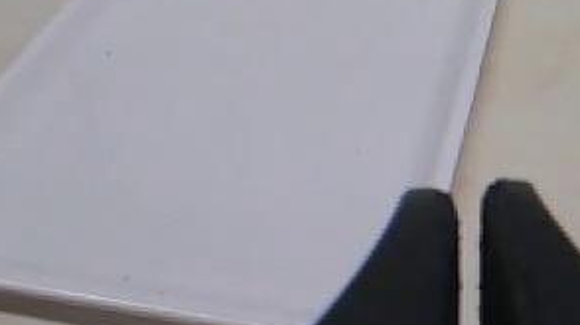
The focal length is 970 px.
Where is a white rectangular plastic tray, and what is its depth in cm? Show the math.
Pixel: (206, 138)
Opposite edges: (3, 77), (459, 150)
Apparent size = sqrt((459 - 3)**2 + (150 - 77)**2) = 462 px
Physical size ~ 18.6 cm
Depth = focal length * physical size / apparent size = 970 * 18.6 / 462 = 39.1 cm
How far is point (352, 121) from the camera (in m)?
0.382
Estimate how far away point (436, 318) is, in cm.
8.4
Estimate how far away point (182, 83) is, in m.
0.398
